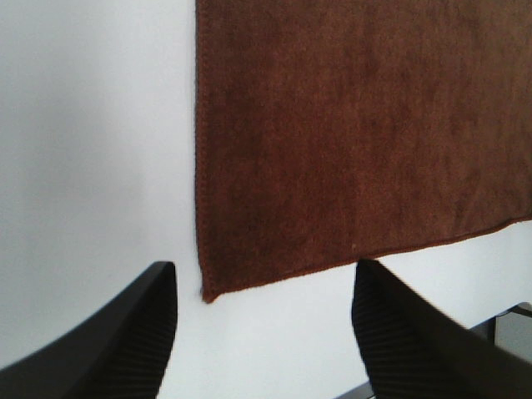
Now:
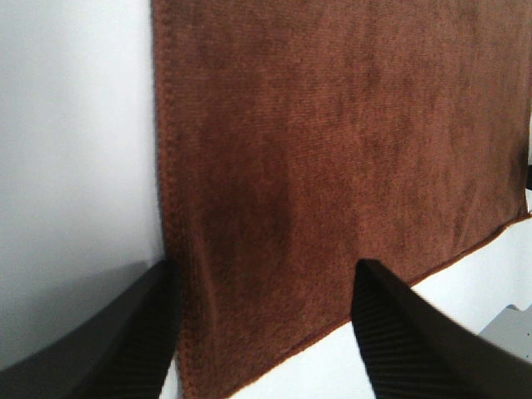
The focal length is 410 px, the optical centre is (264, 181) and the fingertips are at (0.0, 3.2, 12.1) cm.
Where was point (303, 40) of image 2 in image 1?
[309, 34]
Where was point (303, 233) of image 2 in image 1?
[307, 183]
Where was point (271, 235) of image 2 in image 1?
[279, 179]
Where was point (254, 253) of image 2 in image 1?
[265, 190]
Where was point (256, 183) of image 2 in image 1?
[268, 137]
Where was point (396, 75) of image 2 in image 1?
[393, 68]
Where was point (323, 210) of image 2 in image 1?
[324, 168]
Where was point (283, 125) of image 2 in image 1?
[290, 96]
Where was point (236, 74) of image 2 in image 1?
[254, 55]
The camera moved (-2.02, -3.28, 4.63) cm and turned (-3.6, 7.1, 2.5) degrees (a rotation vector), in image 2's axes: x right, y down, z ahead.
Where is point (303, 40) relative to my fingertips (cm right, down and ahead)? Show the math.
Same point in image 1: (309, 34)
Lens distortion: small
Corrected for the turn = (309, 34) rotated by (3.6, -7.1, -2.5) degrees = (251, 4)
Parallax in x = 251 − 303 = -52 px
Pixels from centre = 251 − 264 = -13 px
Depth = (focal length × move right − pixels from centre × move ahead) ÷ parallax = (410 × (-2.02) − (-13) × 4.63) ÷ (-52) = (-828.2 − (-60.19)) ÷ (-52) = -768.01 ÷ (-52) = 14.8 cm
Right of the camera = (x − centre x) × depth ÷ focal length = (303 − 264) × 14.8 ÷ 410 = 1.4 cm
Down from the camera = (y − centre y) × depth ÷ focal length = (40 − 181) × 14.8 ÷ 410 = -5.1 cm
Offset = (right, down, depth) − fingertips = (1.4, -5.1, 14.8) − (0.0, 3.2, 12.1) = (1.4, -8.3, 2.7) cm
Between the fingers? no
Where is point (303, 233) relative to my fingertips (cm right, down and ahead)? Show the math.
Same point in image 1: (307, 183)
Lens distortion: small
Corrected for the turn = (307, 183) rotated by (3.6, -7.1, -2.5) degrees = (256, 156)
Parallax in y = 156 − 233 = -77 px
Pixels from centre = 156 − 181 = -25 px
Depth = (focal length × move down − pixels from centre × move ahead) ÷ parallax = (410 × (-3.28) − (-25) × 4.63) ÷ (-77) = (-1344.8 − (-115.75)) ÷ (-77) = -1229.05 ÷ (-77) = 16.0 cm
Right of the camera = (x − centre x) × depth ÷ focal length = (303 − 264) × 16.0 ÷ 410 = 1.5 cm
Down from the camera = (y − centre y) × depth ÷ focal length = (233 − 181) × 16.0 ÷ 410 = 2.0 cm
Offset = (right, down, depth) − fingertips = (1.5, 2.0, 16.0) − (0.0, 3.2, 12.1) = (1.5, -1.2, 3.9) cm
Between the fingers? no
